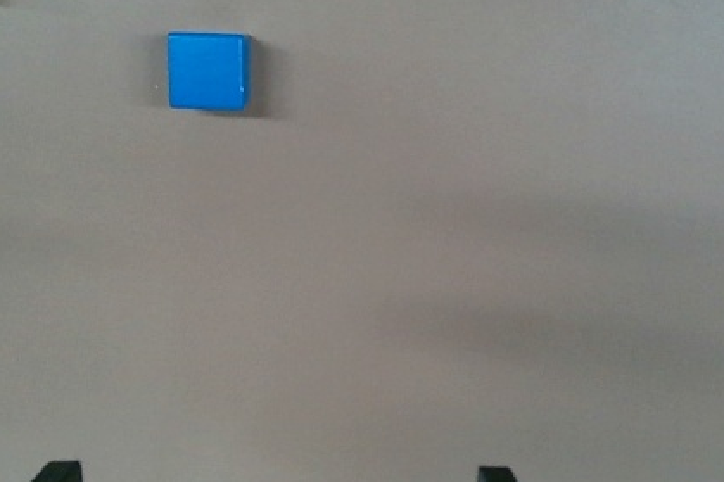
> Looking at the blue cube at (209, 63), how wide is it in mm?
54 mm
